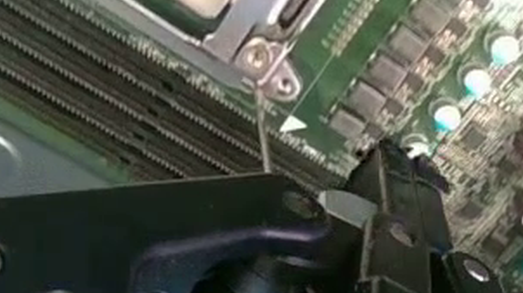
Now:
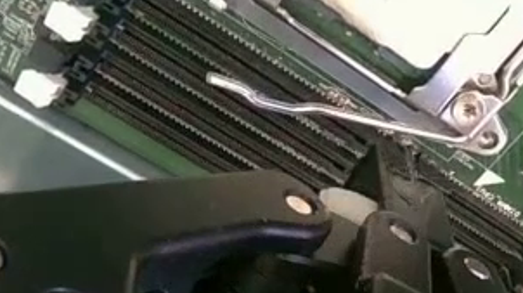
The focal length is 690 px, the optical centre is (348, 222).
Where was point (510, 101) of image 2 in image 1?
[294, 48]
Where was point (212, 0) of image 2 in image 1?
out of view
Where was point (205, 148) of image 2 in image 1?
[33, 96]
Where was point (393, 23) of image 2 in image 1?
out of view
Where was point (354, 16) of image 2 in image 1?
out of view
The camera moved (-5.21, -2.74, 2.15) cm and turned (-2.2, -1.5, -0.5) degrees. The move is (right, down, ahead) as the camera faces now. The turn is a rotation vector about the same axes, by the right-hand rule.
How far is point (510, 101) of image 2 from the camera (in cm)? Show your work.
Match in image 1: (294, 48)
Lens distortion: small
With the camera's turn undone = (294, 48) rotated by (2.2, 1.5, 0.5) degrees = (313, 19)
Disparity in x = 313 - 510 = -197 px
Pixels from centre = 313 - 348 = -35 px
Depth = (focal length · move right - pixels from centre · move ahead) / disparity = (690 · (-5.21) - (-35) · 2.15) / (-197) = (-3594.9 - (-75.25)) / (-197) = -3519.65 / (-197) = 17.9 cm
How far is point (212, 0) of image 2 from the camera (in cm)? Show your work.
Match in image 1: out of view, so can't triangulate
Depth by eye ≈ 16.6 cm
